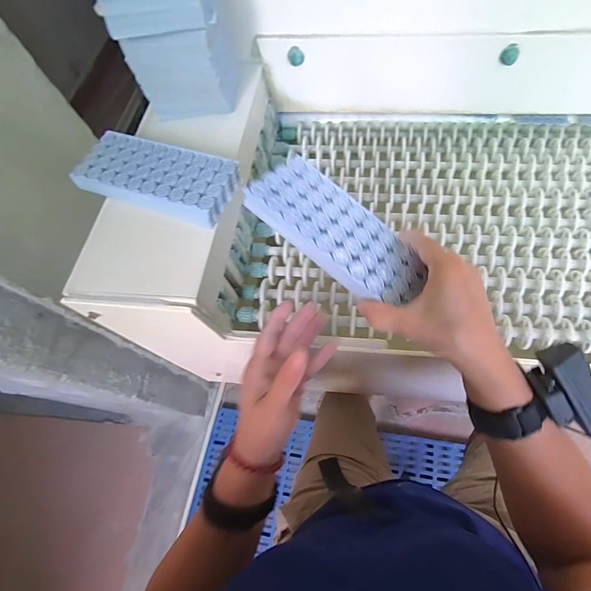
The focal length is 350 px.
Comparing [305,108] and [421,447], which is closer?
[305,108]

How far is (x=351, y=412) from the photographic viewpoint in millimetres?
739

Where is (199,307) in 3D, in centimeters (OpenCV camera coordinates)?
(-9.9, 1.3, 39.3)

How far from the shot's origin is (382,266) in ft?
1.039

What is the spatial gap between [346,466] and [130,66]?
2.131ft

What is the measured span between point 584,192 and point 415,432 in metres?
0.987

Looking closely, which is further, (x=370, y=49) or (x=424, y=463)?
(x=424, y=463)

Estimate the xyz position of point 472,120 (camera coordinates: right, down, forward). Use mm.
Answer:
(305, -300, 566)

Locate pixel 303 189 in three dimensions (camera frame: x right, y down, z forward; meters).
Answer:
(0.011, -0.102, 0.339)

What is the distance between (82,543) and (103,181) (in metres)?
1.610

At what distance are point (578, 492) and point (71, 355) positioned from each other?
0.829 meters

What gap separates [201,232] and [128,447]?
1393 millimetres

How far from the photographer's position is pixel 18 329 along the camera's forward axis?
2.149 ft

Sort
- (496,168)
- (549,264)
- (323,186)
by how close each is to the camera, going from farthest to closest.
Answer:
(496,168) → (549,264) → (323,186)

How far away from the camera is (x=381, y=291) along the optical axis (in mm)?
303

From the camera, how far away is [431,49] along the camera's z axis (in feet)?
1.682

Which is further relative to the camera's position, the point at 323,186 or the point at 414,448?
the point at 414,448

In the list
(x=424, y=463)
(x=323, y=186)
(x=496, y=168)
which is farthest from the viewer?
(x=424, y=463)

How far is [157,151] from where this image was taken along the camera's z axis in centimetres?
45.9

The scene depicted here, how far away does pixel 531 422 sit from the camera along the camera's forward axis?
0.249m

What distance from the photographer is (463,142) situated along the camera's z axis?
1.814 ft

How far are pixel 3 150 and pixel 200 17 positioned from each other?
1.370 ft

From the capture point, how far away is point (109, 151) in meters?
0.469
